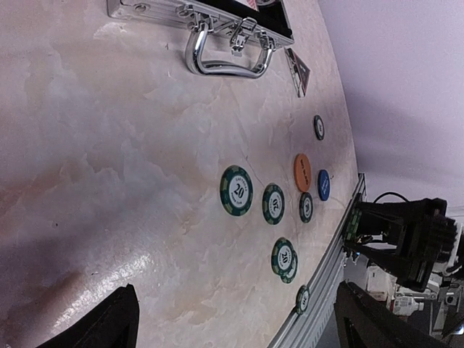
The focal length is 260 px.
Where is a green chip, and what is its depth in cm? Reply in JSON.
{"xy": [235, 188], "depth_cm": 20.4}
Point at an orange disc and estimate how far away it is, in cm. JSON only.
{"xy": [301, 167], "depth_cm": 31.0}
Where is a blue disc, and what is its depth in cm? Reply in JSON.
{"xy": [322, 177], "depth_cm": 37.0}
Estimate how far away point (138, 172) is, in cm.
13.9
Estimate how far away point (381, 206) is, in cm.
24.4
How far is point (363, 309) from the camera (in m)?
0.069
